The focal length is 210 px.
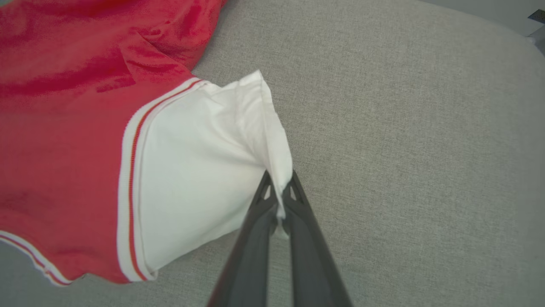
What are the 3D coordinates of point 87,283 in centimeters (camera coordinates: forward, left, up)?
(18.0, 16.7, -11.8)

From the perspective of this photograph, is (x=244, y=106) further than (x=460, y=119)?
No

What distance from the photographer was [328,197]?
0.191m

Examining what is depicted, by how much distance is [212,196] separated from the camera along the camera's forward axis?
125 millimetres

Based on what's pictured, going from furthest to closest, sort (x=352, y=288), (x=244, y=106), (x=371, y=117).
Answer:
(x=371, y=117)
(x=352, y=288)
(x=244, y=106)

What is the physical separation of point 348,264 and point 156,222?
159 millimetres

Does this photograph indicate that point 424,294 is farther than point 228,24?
No

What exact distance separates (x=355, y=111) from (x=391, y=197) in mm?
90

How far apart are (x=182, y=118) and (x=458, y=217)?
25.7 cm

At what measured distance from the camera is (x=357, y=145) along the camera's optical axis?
20.2 cm

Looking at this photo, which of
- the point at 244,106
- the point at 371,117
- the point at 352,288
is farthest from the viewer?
the point at 371,117

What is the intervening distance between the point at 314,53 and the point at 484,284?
0.280 m

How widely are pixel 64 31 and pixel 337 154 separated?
0.307m

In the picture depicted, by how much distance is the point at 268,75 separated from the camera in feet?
0.707

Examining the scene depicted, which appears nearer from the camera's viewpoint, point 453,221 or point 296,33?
point 453,221

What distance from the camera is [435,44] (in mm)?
236

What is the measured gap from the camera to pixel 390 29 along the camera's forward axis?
23.8 cm

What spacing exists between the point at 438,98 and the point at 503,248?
0.161 meters

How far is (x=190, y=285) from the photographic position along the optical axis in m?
0.179

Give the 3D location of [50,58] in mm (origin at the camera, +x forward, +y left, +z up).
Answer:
(194, 220, 94)

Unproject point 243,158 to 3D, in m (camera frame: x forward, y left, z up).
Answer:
(0.124, 0.017, -0.003)

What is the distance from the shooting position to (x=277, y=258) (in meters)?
0.174

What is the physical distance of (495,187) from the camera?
201 mm
